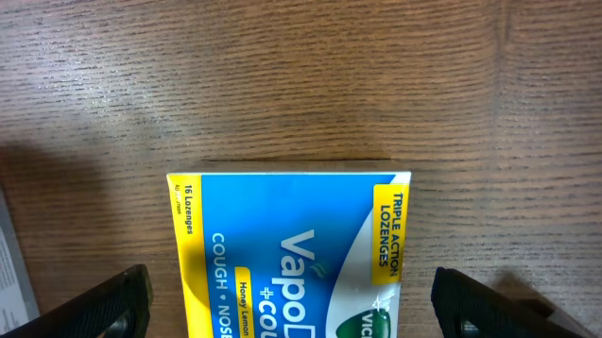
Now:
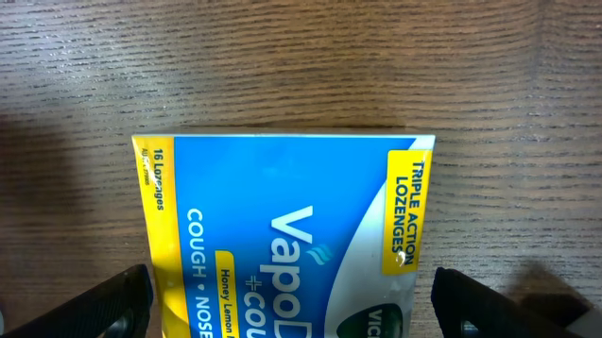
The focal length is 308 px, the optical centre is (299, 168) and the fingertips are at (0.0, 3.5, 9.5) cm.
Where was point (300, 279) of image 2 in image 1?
[305, 289]
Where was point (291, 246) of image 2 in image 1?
[297, 262]
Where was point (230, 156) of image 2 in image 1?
[247, 191]
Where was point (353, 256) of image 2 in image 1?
[348, 270]
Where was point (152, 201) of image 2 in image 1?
[183, 227]
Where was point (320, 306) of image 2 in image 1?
[322, 311]
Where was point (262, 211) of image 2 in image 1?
[272, 234]
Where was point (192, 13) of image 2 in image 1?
[211, 68]
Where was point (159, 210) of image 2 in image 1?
[188, 234]
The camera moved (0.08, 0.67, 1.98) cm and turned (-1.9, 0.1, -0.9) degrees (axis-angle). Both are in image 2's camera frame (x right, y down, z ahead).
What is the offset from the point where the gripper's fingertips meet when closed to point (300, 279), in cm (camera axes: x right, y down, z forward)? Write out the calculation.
In image 1: (305, 289)
Lens distortion: small
Corrected for the turn = (305, 289) rotated by (1.9, -0.1, 0.9) degrees = (303, 277)
Shift in x = 303 - 300 = 3 px, too small to triangulate
Estimated depth: about 8.5 cm
Right of the camera = (x - centre x) * depth / focal length = (300 - 299) * 8.5 / 308 = 0.0 cm
Down from the camera = (y - centre y) * depth / focal length = (279 - 168) * 8.5 / 308 = 3.1 cm
From the fingertips = (right, down, depth) - fingertips = (0.0, 3.1, 8.5) - (0.0, 3.5, 9.5) = (0.0, -0.4, -1.0) cm
Between the fingers? yes
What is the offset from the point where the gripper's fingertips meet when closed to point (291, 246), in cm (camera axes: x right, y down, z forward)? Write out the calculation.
In image 1: (297, 262)
Lens distortion: small
Corrected for the turn = (297, 262) rotated by (1.9, -0.1, 0.9) degrees = (295, 251)
Shift in y = 251 - 246 = 5 px, too small to triangulate
Estimated depth: about 8.3 cm
Right of the camera = (x - centre x) * depth / focal length = (291 - 299) * 8.3 / 308 = -0.2 cm
Down from the camera = (y - centre y) * depth / focal length = (246 - 168) * 8.3 / 308 = 2.1 cm
From the fingertips = (right, down, depth) - fingertips = (-0.2, 2.1, 8.3) - (0.0, 3.5, 9.5) = (-0.2, -1.4, -1.2) cm
Between the fingers? maybe
